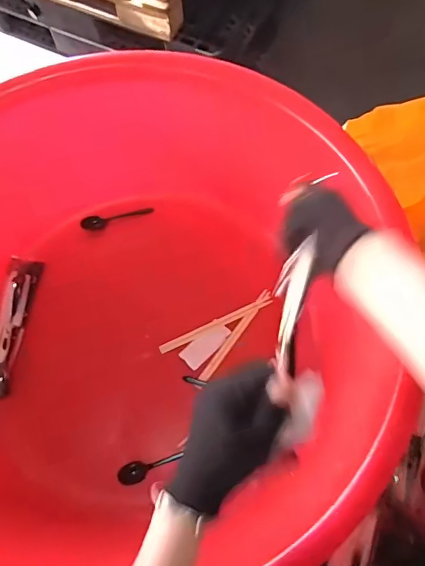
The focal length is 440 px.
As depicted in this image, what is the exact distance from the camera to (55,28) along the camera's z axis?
182.9 centimetres

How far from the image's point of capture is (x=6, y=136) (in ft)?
2.262

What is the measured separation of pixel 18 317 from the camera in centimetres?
69.7

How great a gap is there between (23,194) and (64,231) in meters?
0.085

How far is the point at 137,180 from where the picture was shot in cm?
81.0

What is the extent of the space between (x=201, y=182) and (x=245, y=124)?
12.8 centimetres

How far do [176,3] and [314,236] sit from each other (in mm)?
1407

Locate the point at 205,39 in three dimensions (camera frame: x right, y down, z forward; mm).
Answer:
(-21, -839, 1550)

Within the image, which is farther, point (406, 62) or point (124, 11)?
point (406, 62)

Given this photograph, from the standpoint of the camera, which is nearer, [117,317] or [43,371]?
[43,371]

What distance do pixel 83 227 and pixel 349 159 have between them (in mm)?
456

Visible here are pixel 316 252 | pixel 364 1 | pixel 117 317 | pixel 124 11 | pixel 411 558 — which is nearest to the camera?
pixel 316 252

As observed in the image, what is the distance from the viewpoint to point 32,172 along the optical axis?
0.727 m

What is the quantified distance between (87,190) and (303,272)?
51.6 cm

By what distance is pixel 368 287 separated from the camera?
0.360 m

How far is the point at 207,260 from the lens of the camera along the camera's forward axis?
844 mm

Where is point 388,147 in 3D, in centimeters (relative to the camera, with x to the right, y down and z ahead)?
(25.9, -19.8, 64.5)

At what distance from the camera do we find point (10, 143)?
2.281ft

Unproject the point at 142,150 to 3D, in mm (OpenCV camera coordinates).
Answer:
(-126, -238, 799)

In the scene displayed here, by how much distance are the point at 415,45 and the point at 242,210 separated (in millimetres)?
1973

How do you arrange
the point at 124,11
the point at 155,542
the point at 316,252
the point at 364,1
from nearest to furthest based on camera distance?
1. the point at 155,542
2. the point at 316,252
3. the point at 124,11
4. the point at 364,1

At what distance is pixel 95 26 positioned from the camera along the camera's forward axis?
1.736 metres
